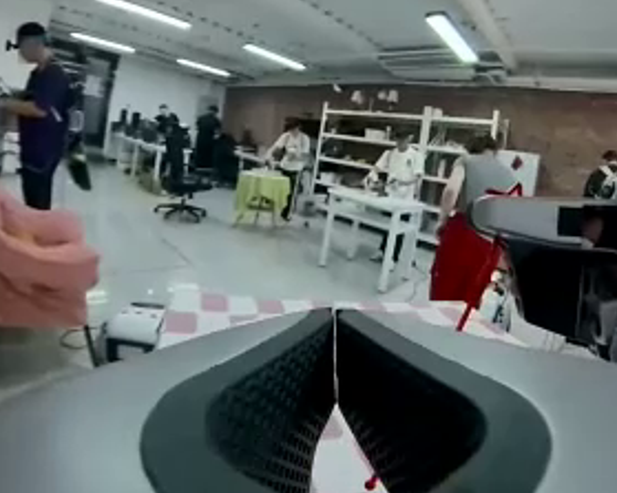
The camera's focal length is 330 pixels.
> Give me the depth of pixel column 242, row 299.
0.8 metres
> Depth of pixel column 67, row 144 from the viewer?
2.0 metres
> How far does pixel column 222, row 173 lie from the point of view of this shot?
5.1 metres
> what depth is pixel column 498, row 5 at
2.4 metres
